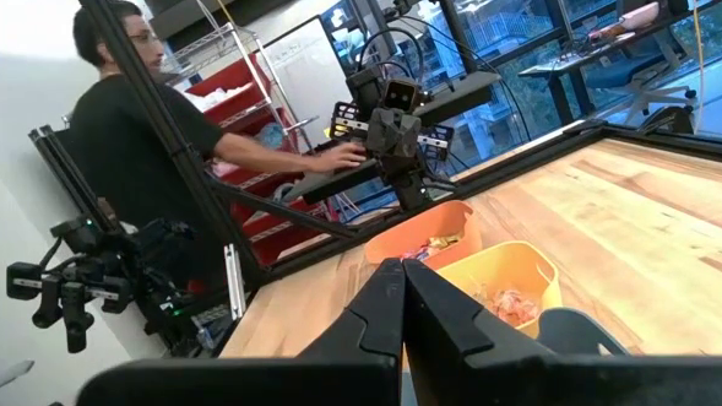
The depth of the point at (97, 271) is 68.5 cm.
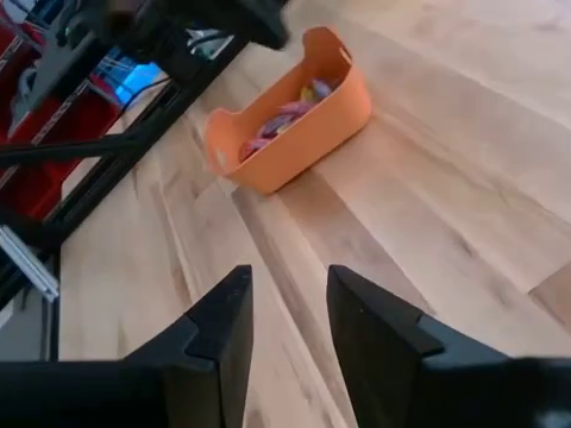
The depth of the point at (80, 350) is 45.1 cm.
